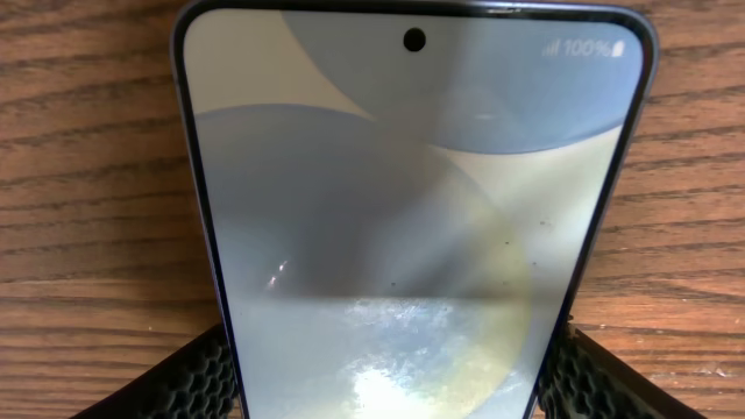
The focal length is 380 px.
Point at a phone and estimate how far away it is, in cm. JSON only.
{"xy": [410, 127], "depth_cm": 6.5}
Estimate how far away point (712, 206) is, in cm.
8.0
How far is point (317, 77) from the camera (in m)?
0.061
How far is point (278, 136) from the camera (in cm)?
6.6
